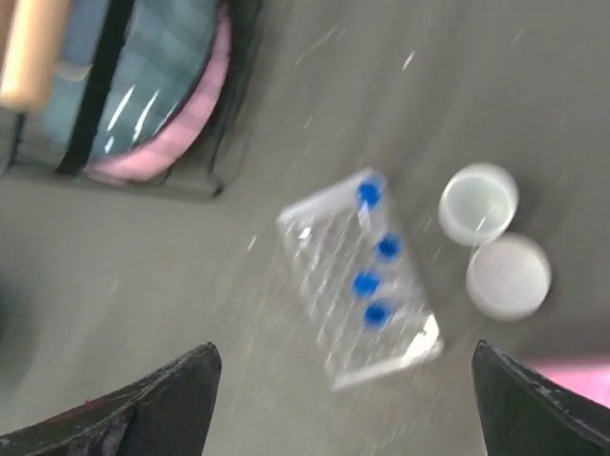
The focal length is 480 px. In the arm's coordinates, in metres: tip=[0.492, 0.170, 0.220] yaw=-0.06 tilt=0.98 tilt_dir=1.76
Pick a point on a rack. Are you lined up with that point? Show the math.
Rack: at (359, 280)
Where the gripper would land if lowered straight down: (449, 334)
Error right in the image ≈ -0.036 m
Error up in the image ≈ 0.032 m
Image right, in the arm's axes = (cos(yaw), sin(yaw)) = (cos(-0.06), sin(-0.06)) = (0.998, -0.060)
Image up, in the arm's axes = (-sin(yaw), cos(yaw)) = (0.060, 0.998)
Move = error right × image right + error up × image up = -0.036 × (0.998, -0.060) + 0.032 × (0.060, 0.998) = (-0.034, 0.034) m
Goal = tip + move = (0.492, 0.170) + (-0.034, 0.034) = (0.458, 0.204) m
Length of the move = √((-0.034)² + 0.034²) = 0.048 m
Lined up (within 0.02 m)? 0.048 ≥ 0.02, so no
